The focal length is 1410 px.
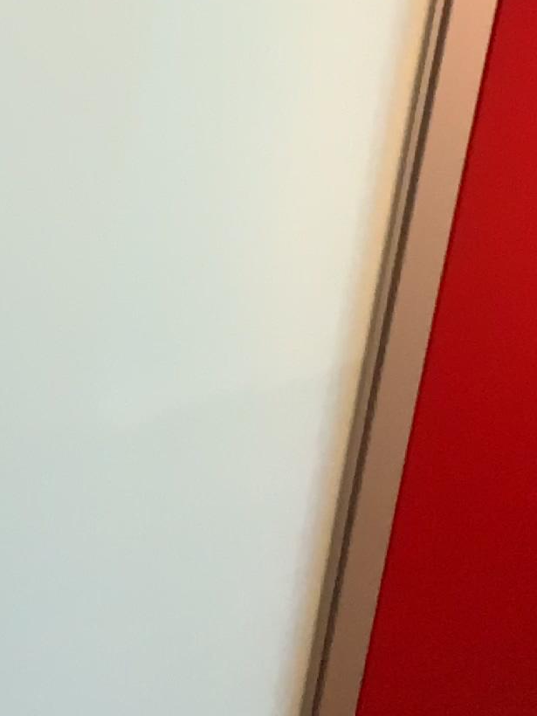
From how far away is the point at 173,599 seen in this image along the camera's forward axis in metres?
0.95

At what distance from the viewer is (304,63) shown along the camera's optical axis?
2.70 ft

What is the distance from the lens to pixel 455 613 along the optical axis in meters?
1.22

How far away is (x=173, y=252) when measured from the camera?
0.81 metres

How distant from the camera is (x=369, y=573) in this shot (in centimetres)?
109

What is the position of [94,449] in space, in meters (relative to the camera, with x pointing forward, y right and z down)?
(0.84, -0.10, 0.05)

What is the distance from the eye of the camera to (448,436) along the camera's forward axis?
3.59 ft

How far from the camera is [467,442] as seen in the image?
44.1 inches

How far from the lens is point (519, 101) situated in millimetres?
983

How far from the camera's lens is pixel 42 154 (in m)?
0.72
